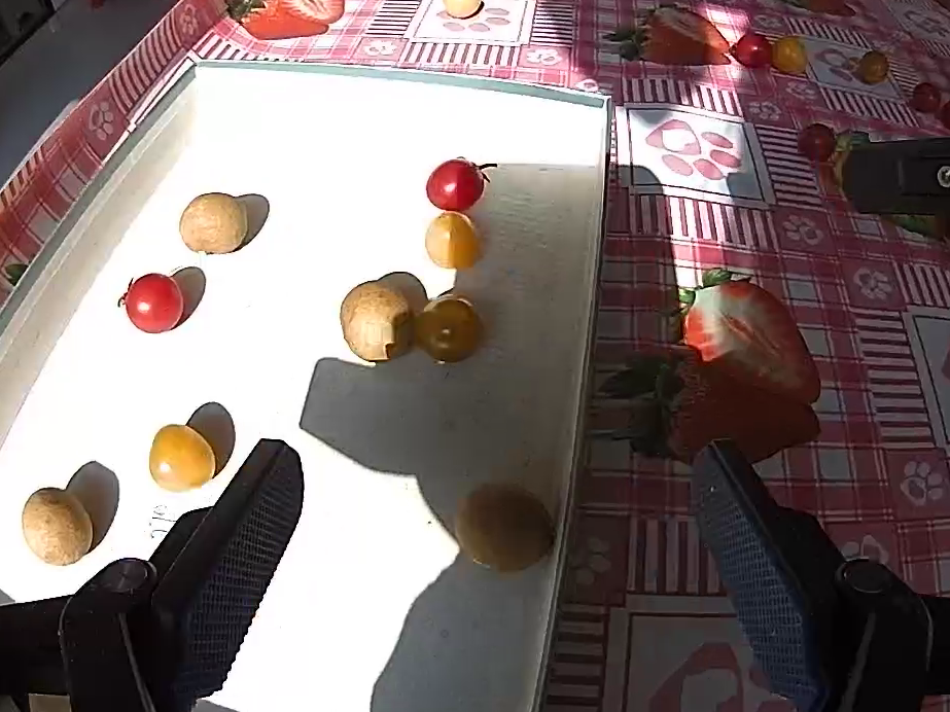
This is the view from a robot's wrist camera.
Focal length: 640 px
the brown round fruit @ (378, 321) real width (mm): 24
camera depth of the brown round fruit @ (378, 321) (mm): 199
